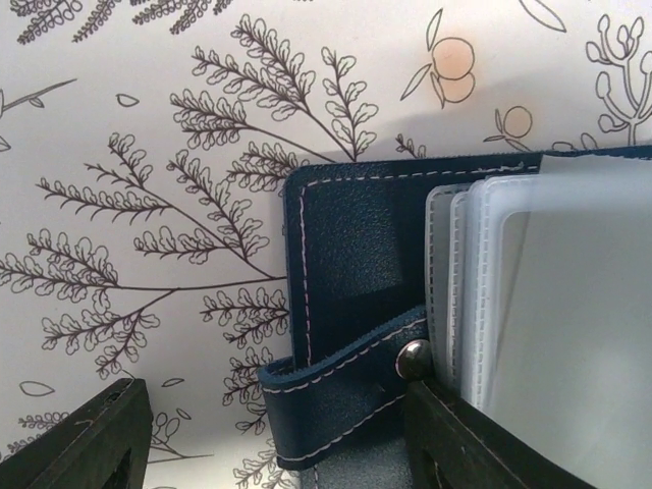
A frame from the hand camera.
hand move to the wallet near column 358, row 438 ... right: 1.7 cm, down: 0.7 cm, back: 0.3 cm
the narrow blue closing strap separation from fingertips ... 1.2 cm
